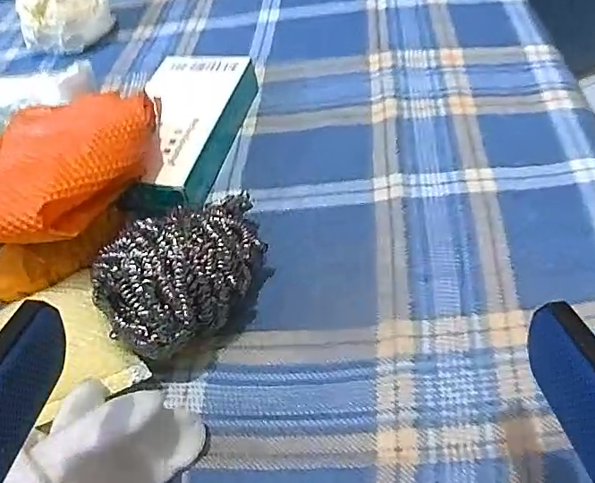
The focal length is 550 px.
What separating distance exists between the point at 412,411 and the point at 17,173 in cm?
15.5

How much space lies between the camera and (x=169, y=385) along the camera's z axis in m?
0.179

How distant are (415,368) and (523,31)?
0.683 feet

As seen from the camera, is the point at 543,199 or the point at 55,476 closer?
the point at 55,476

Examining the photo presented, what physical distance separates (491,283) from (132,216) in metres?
0.151

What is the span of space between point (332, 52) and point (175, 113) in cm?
9.8

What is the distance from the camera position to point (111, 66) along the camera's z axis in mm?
311

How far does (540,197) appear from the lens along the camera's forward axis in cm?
20.3

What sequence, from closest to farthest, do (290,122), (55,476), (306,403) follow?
(55,476)
(306,403)
(290,122)

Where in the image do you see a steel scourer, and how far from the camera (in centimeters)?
(178, 272), 16.2 centimeters

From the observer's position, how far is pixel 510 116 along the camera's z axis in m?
0.233

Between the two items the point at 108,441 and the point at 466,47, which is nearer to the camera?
the point at 108,441

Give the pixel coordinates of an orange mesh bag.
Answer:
(62, 165)

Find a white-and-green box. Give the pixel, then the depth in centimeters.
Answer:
(205, 115), 23.6 centimeters

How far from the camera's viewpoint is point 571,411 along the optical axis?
92 mm

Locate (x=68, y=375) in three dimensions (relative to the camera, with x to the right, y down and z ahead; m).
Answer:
(-0.074, 0.046, 0.165)

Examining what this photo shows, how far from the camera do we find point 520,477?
0.142 metres

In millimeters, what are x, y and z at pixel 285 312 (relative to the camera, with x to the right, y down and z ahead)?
(-4, 25, 192)

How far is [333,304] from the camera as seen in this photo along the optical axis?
190 millimetres

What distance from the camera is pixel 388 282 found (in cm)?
19.2
